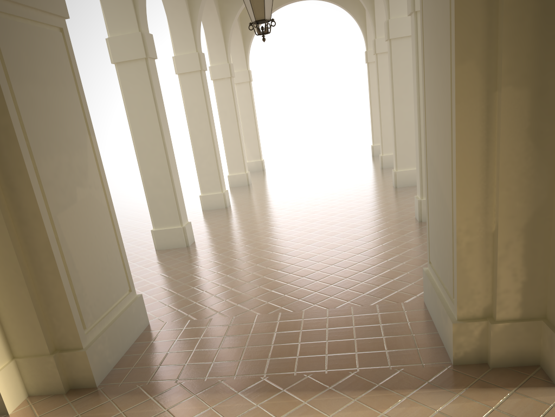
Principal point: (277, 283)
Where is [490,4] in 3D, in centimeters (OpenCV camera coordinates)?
(150, -197, 335)

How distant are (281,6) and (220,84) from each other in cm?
515

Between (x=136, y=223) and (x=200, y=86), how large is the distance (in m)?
3.99

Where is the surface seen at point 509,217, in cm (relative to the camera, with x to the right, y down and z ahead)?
(183, -53, 376)

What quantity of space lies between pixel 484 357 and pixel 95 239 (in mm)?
4120

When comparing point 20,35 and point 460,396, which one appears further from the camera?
point 20,35

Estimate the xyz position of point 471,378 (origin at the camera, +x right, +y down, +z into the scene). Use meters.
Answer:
(1.68, 0.81, 4.10)

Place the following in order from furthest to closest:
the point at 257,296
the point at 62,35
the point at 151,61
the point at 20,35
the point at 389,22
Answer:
the point at 389,22, the point at 151,61, the point at 257,296, the point at 62,35, the point at 20,35

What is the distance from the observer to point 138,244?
34.9 feet

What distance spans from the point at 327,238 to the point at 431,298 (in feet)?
13.1

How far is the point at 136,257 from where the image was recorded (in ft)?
31.3

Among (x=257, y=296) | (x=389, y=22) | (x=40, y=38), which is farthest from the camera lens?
(x=389, y=22)

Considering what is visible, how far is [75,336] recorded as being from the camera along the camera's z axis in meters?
4.72

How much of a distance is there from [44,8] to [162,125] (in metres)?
4.50

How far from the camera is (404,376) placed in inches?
168

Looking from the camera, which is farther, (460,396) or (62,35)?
(62,35)

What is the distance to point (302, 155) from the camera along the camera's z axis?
949 inches

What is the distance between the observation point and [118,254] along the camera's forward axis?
18.6 ft

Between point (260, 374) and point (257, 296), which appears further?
point (257, 296)

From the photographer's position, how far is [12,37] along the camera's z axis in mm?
4116

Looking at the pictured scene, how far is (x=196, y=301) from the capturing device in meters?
6.78

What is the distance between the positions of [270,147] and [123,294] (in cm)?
2823

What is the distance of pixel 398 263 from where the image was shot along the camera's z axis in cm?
708
